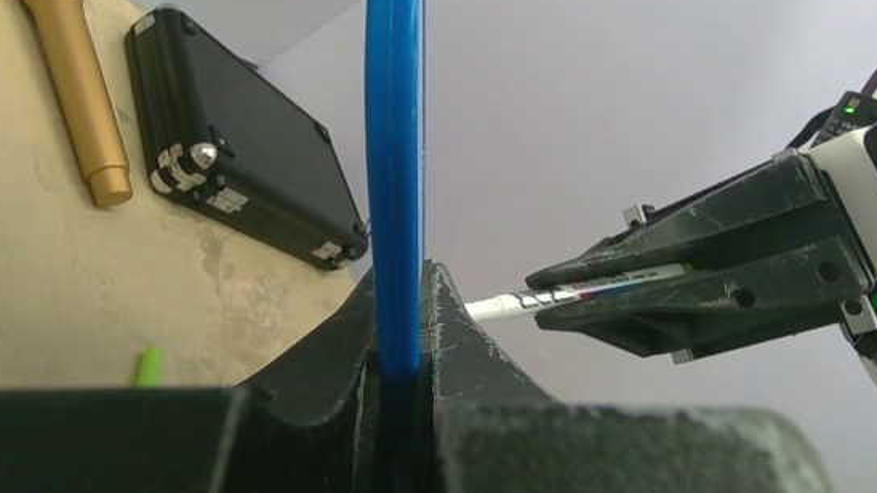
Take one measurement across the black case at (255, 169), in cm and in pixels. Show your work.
Actual size ≈ 31.7 cm
Edge pixels: (130, 71), (363, 253)
Apparent size = √((363 − 130)² + (253 − 71)²) = 296 px
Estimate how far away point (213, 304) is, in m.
0.513
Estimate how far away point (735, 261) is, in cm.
26.7
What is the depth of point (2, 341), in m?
0.327
